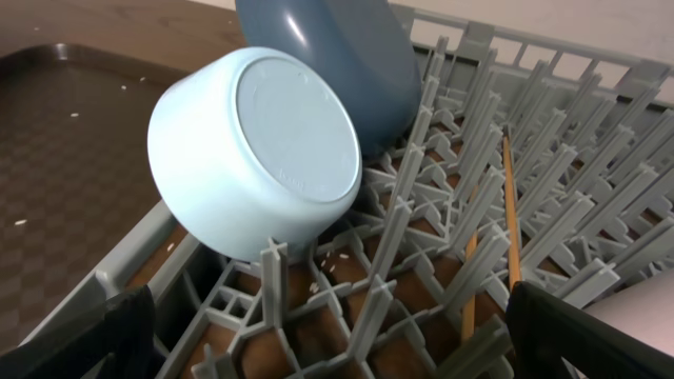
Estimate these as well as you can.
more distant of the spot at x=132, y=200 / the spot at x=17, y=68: The spot at x=17, y=68
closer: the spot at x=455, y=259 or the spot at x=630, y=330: The spot at x=630, y=330
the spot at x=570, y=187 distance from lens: 32.3 cm
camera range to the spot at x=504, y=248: 18.0 cm
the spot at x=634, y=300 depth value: 17.7 cm
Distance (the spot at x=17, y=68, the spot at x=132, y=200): 27.5 cm
